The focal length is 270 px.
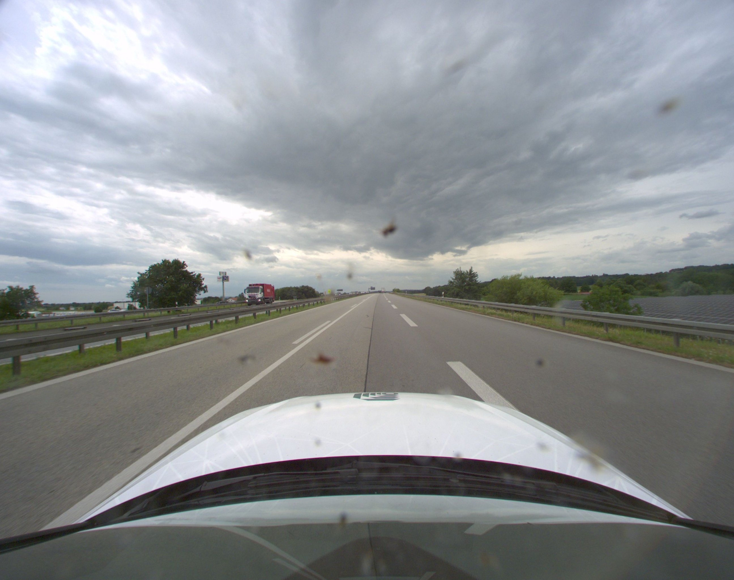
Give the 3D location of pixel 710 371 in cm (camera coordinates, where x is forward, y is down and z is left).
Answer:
(479, 143, -590)

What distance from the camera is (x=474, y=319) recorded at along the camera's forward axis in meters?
13.5

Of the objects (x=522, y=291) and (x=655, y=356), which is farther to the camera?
(x=522, y=291)

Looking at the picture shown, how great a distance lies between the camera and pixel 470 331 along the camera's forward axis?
982 cm

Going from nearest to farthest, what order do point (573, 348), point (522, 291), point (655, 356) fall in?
point (655, 356)
point (573, 348)
point (522, 291)

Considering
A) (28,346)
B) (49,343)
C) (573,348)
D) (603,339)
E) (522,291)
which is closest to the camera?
(28,346)

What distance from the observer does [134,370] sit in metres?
5.30

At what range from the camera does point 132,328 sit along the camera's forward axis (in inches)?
285

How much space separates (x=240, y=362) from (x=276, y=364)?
84 centimetres

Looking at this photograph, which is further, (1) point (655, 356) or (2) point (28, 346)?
(1) point (655, 356)

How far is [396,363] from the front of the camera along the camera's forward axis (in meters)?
5.59

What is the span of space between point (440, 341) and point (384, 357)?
2344 millimetres

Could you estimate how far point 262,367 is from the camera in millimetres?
5466

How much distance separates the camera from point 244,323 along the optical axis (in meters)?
12.6

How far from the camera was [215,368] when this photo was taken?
5.27 m

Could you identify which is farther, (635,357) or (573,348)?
(573,348)

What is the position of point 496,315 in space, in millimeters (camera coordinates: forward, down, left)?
(14736, 1440, -6681)

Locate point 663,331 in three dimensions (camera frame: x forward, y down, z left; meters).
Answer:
(8.28, 1.29, -8.78)

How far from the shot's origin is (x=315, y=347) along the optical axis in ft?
23.4

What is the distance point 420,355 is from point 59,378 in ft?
22.0

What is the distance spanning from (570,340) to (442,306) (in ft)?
57.5

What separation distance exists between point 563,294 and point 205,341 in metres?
26.0

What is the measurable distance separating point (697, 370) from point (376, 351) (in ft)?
19.5
